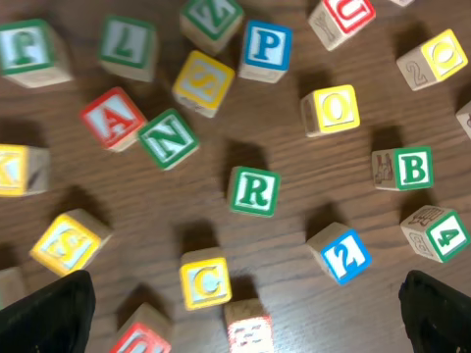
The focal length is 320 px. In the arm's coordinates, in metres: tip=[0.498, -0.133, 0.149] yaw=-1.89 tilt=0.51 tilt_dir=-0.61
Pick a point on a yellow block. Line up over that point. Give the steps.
Yellow block: pixel (204, 275)
Where the gripper would land: (212, 228)
Gap right in the image ≈ -0.006 m
Gap up in the image ≈ -0.026 m
Image right, in the arm's axes = (cos(yaw), sin(yaw)) = (cos(-1.89), sin(-1.89)) = (-0.314, -0.949)
Image up, in the arm's axes = (-sin(yaw), cos(yaw)) = (0.949, -0.314)
Move = gap right · image right + gap up · image up = -0.006 · (-0.314, -0.949) + (-0.026) · (0.949, -0.314) = (-0.023, 0.014) m
Target = tip + move = (0.498, -0.133) + (-0.023, 0.014) = (0.475, -0.119) m
Length of the move = √((-0.023)² + 0.014²) = 0.027 m
Lined up already (within 0.02 m)? 0.027 ≥ 0.02, so no
